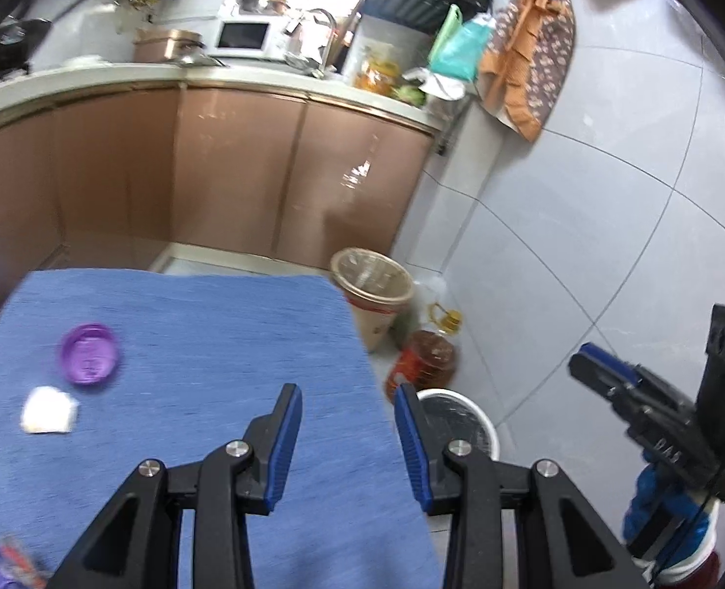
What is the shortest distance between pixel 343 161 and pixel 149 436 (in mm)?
981

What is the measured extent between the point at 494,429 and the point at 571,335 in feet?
0.97

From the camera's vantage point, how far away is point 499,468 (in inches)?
2.74

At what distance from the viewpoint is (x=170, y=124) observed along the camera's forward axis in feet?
2.47

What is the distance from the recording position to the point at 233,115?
0.83 metres

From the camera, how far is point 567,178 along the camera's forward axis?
0.53 meters

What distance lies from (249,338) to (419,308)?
770mm

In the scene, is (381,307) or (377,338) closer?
(381,307)

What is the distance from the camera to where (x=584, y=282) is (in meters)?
0.47

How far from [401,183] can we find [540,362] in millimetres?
773

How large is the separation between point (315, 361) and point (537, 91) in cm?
84.2

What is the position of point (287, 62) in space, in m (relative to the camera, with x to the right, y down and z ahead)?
(-0.342, -1.122, 1.100)

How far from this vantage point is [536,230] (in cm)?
63.0

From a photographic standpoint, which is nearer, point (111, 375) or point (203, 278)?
point (111, 375)

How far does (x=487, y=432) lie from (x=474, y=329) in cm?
30.2

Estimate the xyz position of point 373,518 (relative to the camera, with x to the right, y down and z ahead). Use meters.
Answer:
(0.012, 0.210, 0.228)

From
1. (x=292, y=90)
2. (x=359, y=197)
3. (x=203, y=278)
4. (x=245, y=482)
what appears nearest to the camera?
(x=245, y=482)

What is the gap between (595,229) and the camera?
17.93 inches

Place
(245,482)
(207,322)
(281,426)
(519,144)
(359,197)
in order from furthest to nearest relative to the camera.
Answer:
(359,197)
(519,144)
(207,322)
(281,426)
(245,482)

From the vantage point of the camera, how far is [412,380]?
0.84 m

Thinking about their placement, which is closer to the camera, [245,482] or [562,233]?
[245,482]

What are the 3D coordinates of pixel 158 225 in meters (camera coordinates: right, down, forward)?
(-0.744, -0.267, 0.910)

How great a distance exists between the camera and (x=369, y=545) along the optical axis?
204 mm
